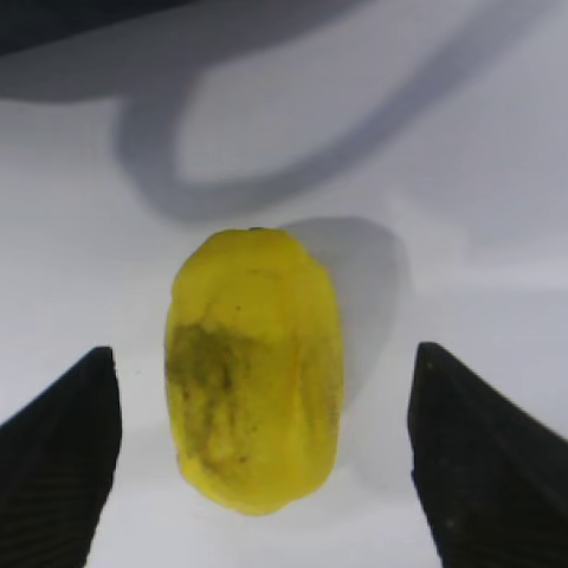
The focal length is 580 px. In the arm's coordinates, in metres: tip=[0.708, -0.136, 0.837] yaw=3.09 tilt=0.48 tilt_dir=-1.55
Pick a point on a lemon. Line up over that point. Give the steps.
Lemon: pixel (255, 336)
Spot straight below the gripper: (261, 378)
Offset right in the picture ≈ -0.001 m
Offset up in the picture ≈ 0.009 m
Picture right, in the arm's axes = (cos(yaw), sin(yaw)) = (cos(3.09), sin(3.09)) = (-0.999, 0.052)
Picture up, in the arm's axes = (-sin(yaw), cos(yaw)) = (-0.052, -0.999)
Move = offset right × picture right + offset up × picture up = -0.001 × (-0.999, 0.052) + 0.009 × (-0.052, -0.999) = (0.001, -0.009) m
Goal = tip + move = (0.708, -0.136) + (0.001, -0.009) = (0.709, -0.145) m
Distance to move = √(0.001² + (-0.009)²) = 0.009 m
Lined up before the move (within 0.02 m)? 0.009 < 0.02, so yes
